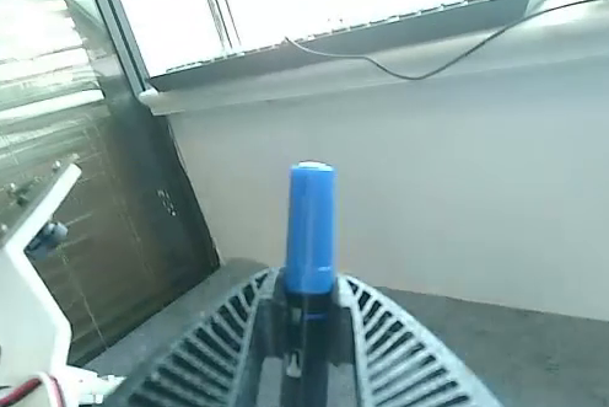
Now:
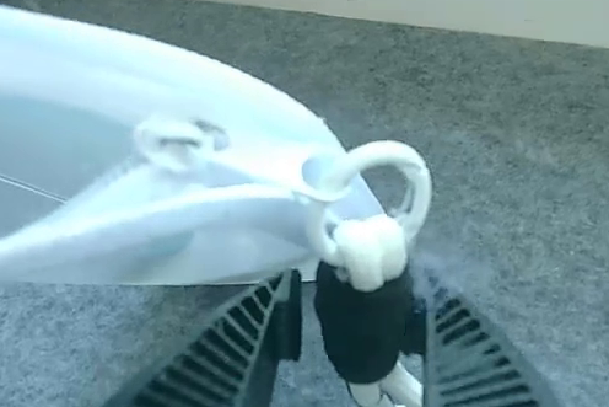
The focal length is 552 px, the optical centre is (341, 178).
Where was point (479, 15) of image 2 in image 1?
[592, 305]
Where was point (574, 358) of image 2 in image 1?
out of view
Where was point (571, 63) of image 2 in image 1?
out of view
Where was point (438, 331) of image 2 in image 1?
on the gripper
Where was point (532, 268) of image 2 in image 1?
out of view
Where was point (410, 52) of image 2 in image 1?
[536, 336]
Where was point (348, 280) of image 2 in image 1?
moved
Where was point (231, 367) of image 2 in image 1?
on the gripper
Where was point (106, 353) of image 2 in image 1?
out of view
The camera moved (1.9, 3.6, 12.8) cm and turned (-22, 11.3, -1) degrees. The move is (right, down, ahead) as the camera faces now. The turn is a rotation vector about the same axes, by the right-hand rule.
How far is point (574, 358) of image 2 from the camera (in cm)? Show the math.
Match in image 1: out of view, so can't triangulate
Depth ≈ 23.4 cm
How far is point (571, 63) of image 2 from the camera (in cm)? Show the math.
Match in image 1: out of view, so can't triangulate
Depth ≈ 38.1 cm
